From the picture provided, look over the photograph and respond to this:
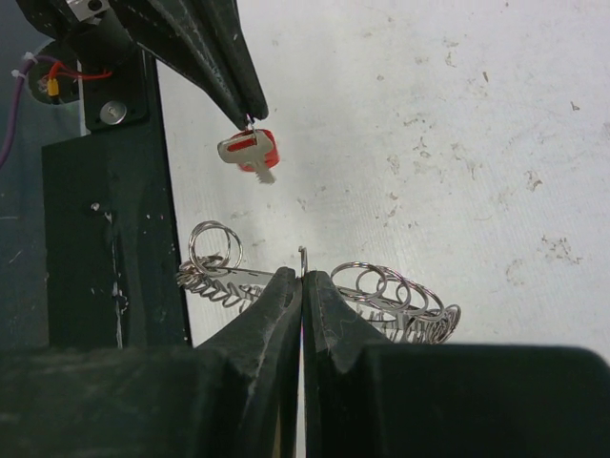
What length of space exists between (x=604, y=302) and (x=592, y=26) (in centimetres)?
29.9

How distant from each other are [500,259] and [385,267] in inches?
4.18

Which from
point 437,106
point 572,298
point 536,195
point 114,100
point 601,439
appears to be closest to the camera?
point 601,439

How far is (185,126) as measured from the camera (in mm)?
448

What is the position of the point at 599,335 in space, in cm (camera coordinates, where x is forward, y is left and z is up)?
(35.2, -25.6, -9.2)

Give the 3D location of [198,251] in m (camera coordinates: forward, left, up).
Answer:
(0.407, 0.104, -0.022)

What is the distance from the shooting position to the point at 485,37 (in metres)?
0.446

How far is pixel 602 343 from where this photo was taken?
0.350m

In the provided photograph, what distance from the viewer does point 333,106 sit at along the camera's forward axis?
438 mm

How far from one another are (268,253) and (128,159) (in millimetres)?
185

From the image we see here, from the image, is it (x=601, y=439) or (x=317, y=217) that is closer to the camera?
(x=601, y=439)

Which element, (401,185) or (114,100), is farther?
(114,100)

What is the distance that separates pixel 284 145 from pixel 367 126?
8.8 cm

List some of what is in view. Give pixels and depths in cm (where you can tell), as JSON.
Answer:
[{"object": "keyring", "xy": [237, 277]}, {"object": "black mounting plate", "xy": [113, 239], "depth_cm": 41.6}, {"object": "red-tagged key", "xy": [250, 151], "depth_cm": 19.2}]

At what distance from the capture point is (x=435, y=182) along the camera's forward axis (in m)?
0.404

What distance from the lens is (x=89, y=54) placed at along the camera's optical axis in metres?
0.443

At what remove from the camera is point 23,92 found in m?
0.479

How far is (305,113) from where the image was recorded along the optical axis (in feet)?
1.440
